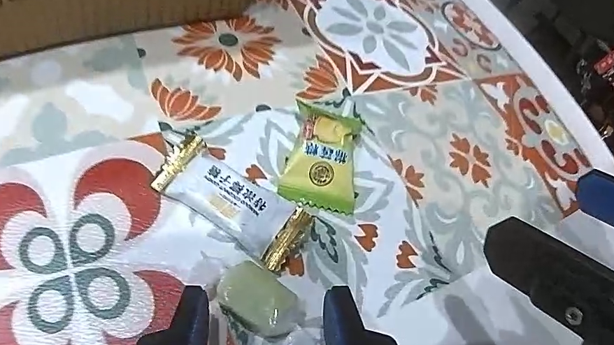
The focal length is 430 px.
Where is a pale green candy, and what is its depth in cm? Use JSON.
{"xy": [249, 289], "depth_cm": 14.1}
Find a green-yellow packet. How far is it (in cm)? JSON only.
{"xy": [315, 176], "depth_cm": 16.7}
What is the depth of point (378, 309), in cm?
15.0
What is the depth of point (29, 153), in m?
0.156
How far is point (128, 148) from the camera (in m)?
0.165
